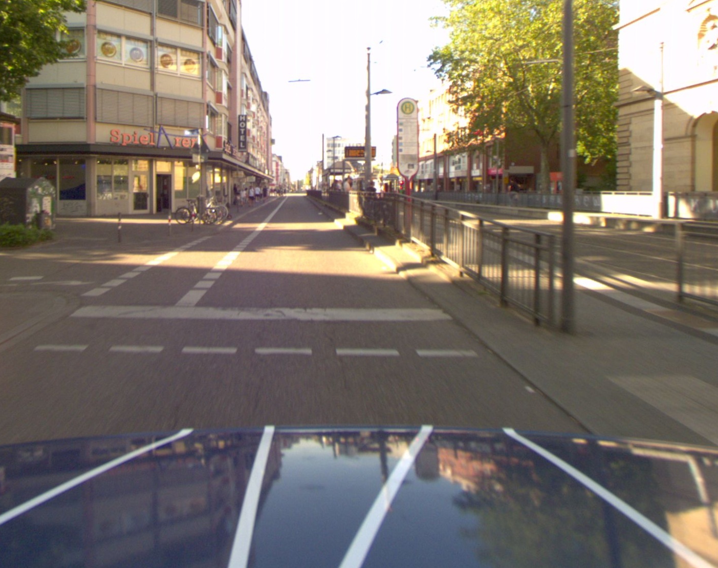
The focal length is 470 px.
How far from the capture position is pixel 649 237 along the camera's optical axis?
15331 millimetres

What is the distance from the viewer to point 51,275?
26.6ft

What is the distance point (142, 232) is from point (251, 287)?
32.5ft

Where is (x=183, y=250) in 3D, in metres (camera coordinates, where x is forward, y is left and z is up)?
(11.77, 4.65, 0.81)

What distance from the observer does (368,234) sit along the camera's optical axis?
13.7m

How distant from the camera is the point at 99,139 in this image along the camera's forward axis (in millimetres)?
20389

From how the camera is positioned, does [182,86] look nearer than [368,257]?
No

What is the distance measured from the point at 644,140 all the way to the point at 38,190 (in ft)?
98.4

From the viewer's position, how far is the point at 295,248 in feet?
37.3

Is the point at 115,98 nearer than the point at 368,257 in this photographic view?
No

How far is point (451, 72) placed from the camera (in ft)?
128

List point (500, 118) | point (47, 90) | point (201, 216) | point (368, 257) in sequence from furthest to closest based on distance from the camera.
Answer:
1. point (500, 118)
2. point (47, 90)
3. point (201, 216)
4. point (368, 257)

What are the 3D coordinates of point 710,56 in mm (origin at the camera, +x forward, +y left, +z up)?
(22739, -15467, 10332)

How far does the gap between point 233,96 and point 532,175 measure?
3419 cm

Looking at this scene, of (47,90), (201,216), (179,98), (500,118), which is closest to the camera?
(201,216)

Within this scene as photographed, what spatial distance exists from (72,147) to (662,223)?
2296 centimetres

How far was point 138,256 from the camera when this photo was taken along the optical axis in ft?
34.4

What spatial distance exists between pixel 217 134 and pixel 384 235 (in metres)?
20.9

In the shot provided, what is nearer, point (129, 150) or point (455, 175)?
point (129, 150)

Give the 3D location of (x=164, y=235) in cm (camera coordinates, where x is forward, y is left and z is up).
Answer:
(1506, 670, 156)

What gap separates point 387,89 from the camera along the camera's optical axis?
53.4 feet

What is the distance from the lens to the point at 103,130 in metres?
20.5

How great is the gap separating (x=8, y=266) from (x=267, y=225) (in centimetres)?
1309
